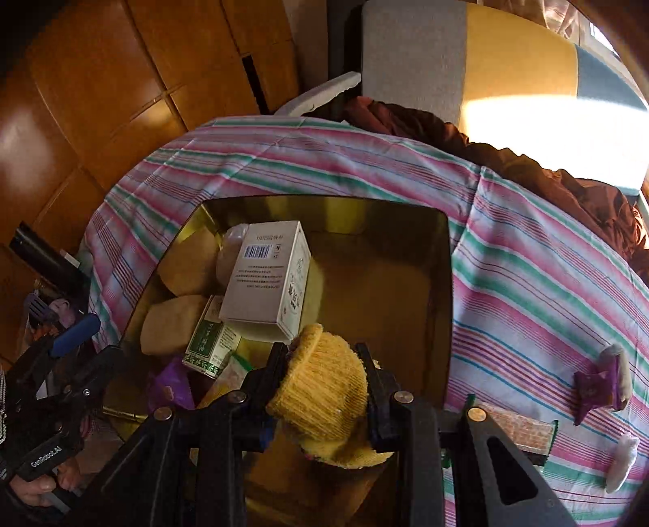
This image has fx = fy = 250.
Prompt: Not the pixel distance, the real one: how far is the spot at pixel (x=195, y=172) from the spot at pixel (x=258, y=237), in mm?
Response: 354 mm.

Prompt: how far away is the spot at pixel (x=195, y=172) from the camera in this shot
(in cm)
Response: 43.6 cm.

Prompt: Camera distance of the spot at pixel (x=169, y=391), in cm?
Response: 17.4 cm.

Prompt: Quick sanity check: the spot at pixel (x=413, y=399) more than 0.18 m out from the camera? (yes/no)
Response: No.

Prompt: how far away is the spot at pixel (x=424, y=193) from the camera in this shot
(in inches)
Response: 10.9 in.

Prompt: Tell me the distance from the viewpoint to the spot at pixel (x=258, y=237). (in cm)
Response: 21.7 cm.

